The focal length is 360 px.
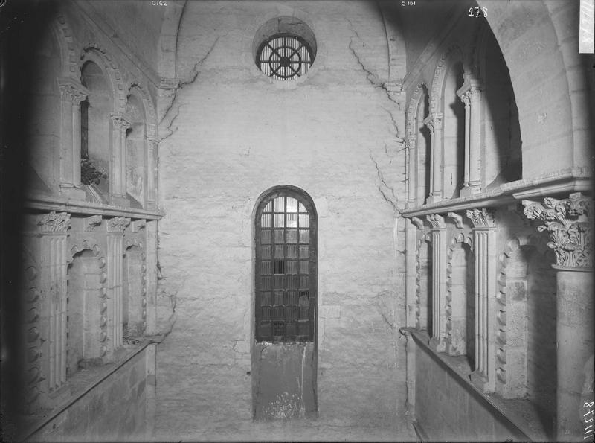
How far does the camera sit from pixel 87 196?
16.6ft

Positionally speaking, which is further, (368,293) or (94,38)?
(368,293)

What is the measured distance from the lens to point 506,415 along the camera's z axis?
382 cm

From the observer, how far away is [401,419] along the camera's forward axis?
24.0 feet

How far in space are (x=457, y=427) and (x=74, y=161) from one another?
6.30m

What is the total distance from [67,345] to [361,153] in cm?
608

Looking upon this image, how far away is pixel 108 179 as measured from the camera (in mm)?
5840

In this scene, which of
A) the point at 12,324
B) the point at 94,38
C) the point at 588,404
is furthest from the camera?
the point at 94,38

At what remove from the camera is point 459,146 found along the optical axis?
5.76m

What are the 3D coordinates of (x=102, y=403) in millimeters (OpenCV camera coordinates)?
(-2842, 2652, 5285)

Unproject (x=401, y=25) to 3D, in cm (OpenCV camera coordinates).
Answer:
(214, -404, 749)

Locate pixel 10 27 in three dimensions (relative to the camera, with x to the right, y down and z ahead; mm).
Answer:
(-2783, -1880, 3516)

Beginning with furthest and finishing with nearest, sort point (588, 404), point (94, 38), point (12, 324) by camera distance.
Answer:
point (94, 38)
point (12, 324)
point (588, 404)

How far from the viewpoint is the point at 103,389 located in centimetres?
531

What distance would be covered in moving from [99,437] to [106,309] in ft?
5.79

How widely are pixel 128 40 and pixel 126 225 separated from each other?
10.4ft

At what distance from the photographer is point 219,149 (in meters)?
7.53

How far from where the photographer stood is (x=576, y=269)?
2957 mm

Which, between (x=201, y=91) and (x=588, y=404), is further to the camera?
(x=201, y=91)

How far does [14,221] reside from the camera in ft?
12.5

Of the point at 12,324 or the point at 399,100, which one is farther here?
the point at 399,100

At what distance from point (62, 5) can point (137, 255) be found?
4199mm

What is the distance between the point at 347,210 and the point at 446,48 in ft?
11.1
